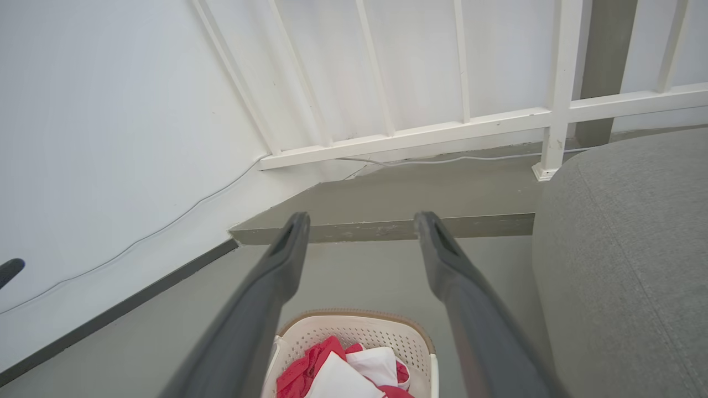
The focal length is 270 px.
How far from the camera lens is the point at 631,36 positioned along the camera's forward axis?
61.6 cm

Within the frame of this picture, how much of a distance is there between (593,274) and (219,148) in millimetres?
899

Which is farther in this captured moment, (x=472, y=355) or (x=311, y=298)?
(x=311, y=298)

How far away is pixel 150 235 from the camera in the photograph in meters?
0.825

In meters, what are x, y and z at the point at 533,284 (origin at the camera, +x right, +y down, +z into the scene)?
(0.375, 0.184, 0.554)

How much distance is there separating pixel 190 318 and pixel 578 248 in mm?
907

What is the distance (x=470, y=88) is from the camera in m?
0.842

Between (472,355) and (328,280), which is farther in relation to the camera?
(328,280)

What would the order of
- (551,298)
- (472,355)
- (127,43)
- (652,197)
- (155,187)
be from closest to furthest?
(472,355) < (652,197) < (551,298) < (127,43) < (155,187)

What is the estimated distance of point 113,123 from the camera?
26.64 inches

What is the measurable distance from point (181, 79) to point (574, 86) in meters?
1.118

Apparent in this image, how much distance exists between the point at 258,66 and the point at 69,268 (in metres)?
0.809

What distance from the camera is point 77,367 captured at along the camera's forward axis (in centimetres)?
72.5

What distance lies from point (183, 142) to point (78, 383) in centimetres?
72.8

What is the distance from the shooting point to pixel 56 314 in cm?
76.1

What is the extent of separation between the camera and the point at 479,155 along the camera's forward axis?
86.1 centimetres

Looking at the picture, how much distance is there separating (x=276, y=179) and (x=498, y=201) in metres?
0.707

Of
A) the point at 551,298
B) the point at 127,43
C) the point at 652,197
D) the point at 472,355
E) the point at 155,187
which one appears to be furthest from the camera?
the point at 155,187

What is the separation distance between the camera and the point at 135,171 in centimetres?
74.4

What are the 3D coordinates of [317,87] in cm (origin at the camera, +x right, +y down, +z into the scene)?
(-12.6, -37.9, 93.7)

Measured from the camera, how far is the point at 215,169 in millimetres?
853

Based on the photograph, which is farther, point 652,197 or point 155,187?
point 155,187

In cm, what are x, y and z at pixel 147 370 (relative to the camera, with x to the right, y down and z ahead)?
(-52.4, 44.5, 65.7)
